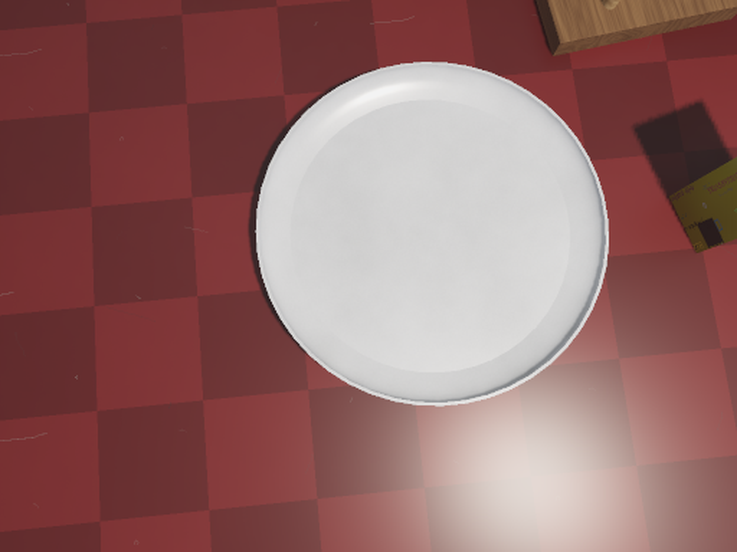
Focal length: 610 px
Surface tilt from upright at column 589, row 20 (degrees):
90
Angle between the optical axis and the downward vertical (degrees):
9
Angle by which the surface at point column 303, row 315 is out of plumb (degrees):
66
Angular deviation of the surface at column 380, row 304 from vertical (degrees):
90
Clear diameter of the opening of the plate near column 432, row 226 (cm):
17.7
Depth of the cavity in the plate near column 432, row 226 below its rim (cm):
1.1
